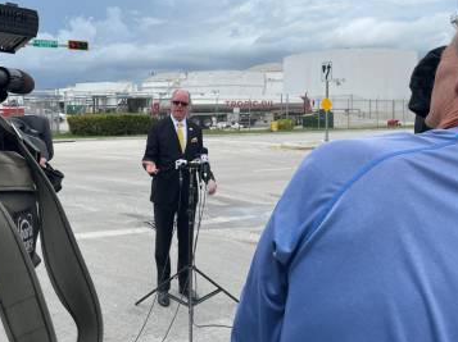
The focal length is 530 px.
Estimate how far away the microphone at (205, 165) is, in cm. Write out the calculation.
Edges: (201, 146), (208, 181)
Physical span parallel to the image plane ≈ 30.8 cm
Span in pixels = √((208 - 201)² + (181 - 146)²) = 36 px
Depth = focal length × physical span / span in pixels = 530 × 30.8 / 36 = 453.4 cm
